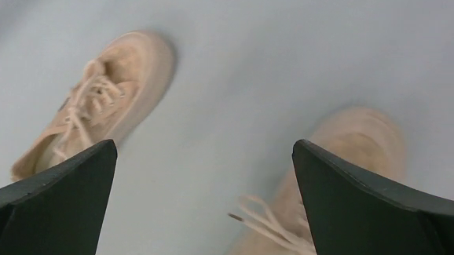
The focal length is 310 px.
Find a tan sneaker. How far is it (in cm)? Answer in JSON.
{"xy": [122, 84], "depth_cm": 37.0}
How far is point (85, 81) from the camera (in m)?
0.383
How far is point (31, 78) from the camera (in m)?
0.472
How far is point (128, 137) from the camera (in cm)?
41.0
